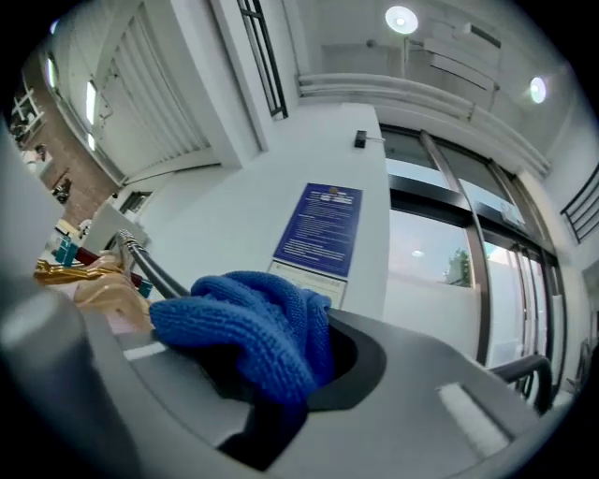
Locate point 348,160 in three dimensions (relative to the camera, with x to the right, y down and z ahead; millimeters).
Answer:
(311, -486, 807)

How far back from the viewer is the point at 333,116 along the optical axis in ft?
4.446

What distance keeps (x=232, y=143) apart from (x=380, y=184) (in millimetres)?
1007

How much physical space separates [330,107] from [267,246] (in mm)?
2328

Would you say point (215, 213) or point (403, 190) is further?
point (403, 190)

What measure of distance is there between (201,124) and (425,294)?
1.878 meters

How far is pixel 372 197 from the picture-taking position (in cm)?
62.5

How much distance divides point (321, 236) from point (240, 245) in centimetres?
36.5

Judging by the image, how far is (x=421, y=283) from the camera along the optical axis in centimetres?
69.9

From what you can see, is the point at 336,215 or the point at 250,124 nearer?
the point at 336,215

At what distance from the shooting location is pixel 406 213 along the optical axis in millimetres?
978

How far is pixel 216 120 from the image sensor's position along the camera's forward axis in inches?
27.27

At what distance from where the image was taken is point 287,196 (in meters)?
0.718

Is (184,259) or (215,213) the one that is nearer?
(184,259)

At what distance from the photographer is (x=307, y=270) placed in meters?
0.500

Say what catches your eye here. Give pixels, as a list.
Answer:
- cloth [253,327]
- pole [154,271]

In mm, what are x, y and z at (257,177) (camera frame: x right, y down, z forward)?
(-278, -400, 883)

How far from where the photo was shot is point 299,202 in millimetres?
678
